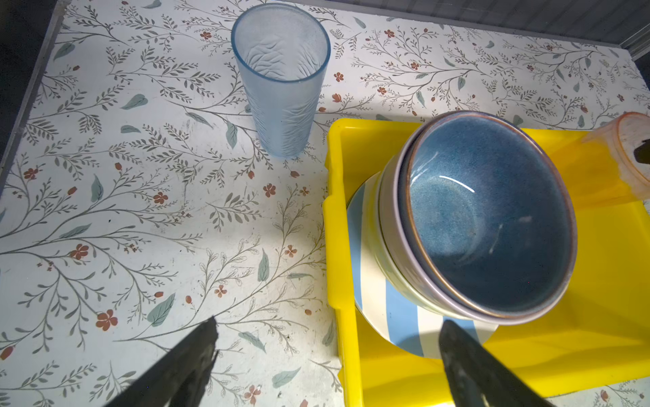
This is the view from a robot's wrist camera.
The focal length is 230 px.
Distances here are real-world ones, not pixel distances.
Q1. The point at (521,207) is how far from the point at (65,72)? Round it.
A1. 0.55 metres.

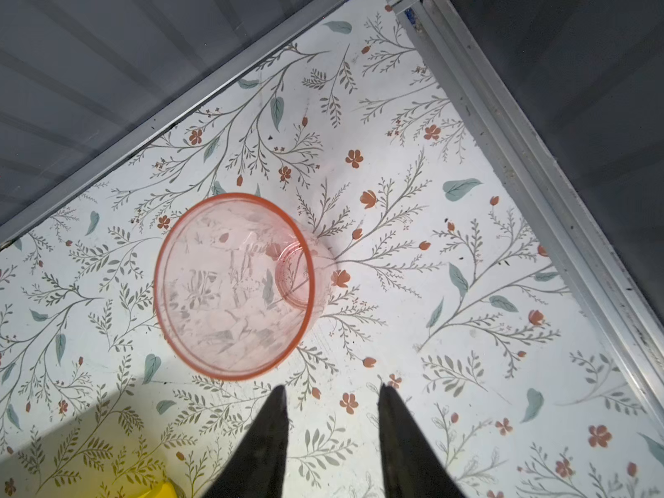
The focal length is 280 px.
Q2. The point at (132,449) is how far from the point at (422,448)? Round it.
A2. 0.36 metres.

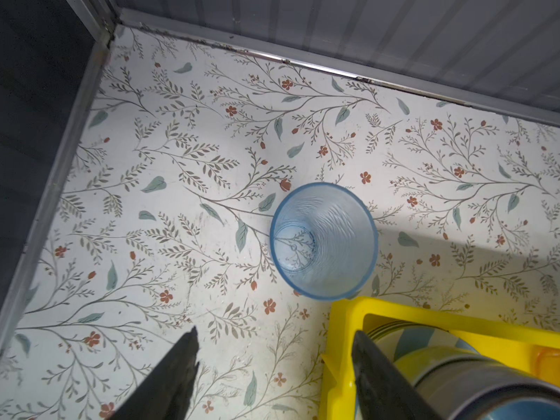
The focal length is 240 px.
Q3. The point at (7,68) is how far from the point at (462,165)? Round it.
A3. 0.61 metres.

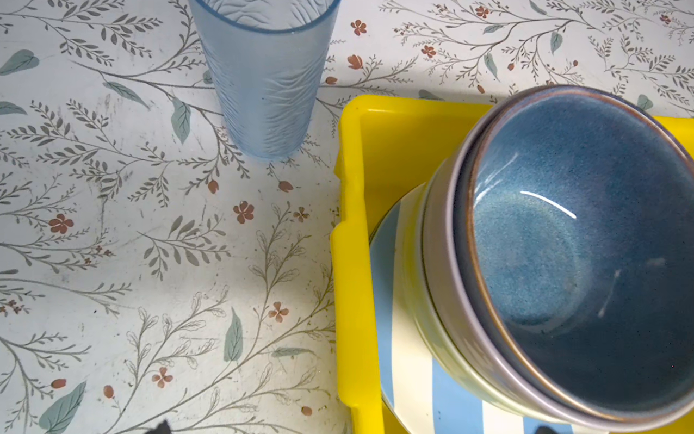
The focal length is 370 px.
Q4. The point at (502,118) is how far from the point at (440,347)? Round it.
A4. 0.11 metres.

